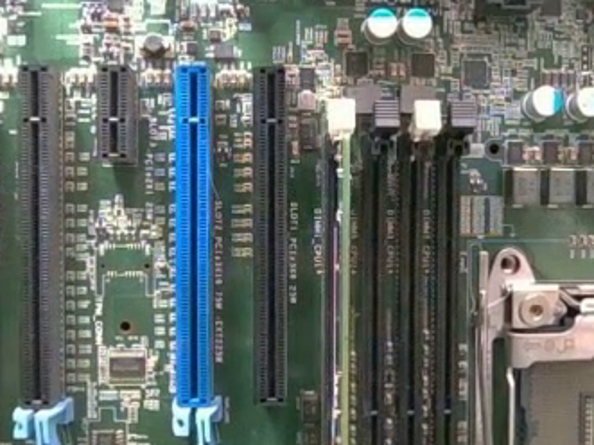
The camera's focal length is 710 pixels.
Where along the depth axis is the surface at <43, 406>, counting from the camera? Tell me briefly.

The surface at <43, 406> sits about 0.185 meters away.

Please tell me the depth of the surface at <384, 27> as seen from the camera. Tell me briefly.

About 0.190 meters.

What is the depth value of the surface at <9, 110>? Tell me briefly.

The depth is 0.193 meters.

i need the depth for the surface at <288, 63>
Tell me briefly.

Somewhere near 0.196 meters.

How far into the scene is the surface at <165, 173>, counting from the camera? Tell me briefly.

The camera is 0.195 meters from the surface at <165, 173>.

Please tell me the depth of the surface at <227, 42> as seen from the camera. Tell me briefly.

Approximately 0.196 meters.

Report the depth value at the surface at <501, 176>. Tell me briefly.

That's 0.199 meters.

